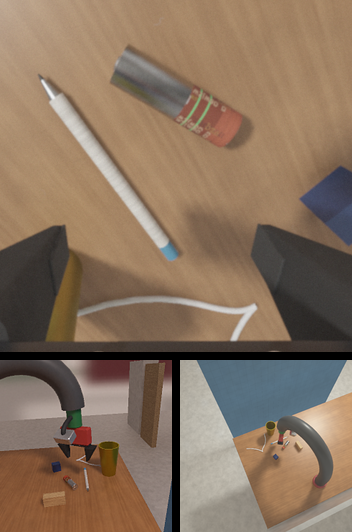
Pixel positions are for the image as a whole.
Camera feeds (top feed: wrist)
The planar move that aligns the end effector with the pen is 1.0 inches to the left and 0.0 inches up.
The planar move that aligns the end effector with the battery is 0.4 inches to the right and 1.7 inches up.
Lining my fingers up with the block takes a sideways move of 4.2 inches to the right.
